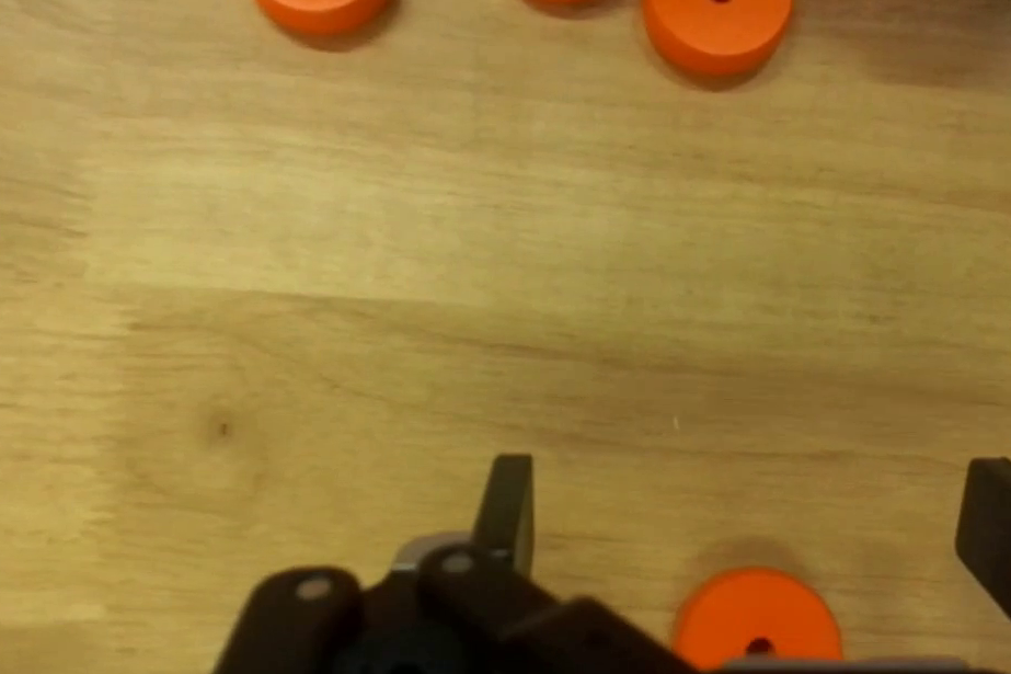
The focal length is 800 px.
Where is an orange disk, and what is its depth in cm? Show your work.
Pixel: (758, 617)
Opposite edges: (675, 621), (830, 611)
Apparent span = √((830 - 675)² + (621 - 611)²) = 155 px
True span ≈ 3.4 cm
Depth = focal length × true span / apparent span = 800 × 3.4 / 155 = 17.5 cm
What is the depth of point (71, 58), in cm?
19.1
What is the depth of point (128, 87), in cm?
19.1
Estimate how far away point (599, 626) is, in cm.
9.4
